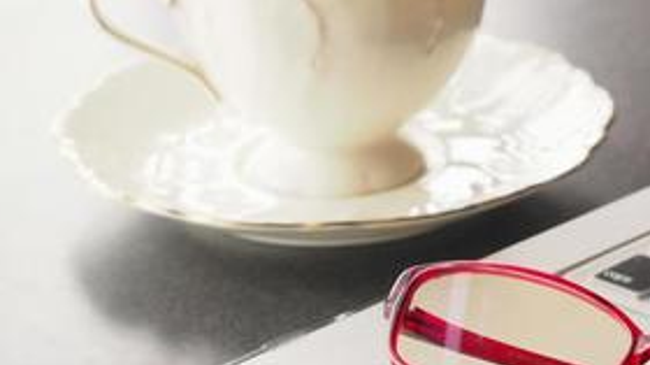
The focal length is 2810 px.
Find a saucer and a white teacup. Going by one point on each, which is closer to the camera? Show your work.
Saucer: pixel (453, 138), depth ≈ 77.7 cm
White teacup: pixel (321, 19), depth ≈ 70.3 cm
Compare the depths: 70.3 < 77.7
Answer: white teacup
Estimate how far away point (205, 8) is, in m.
0.716
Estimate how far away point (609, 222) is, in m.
0.688
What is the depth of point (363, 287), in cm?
70.0
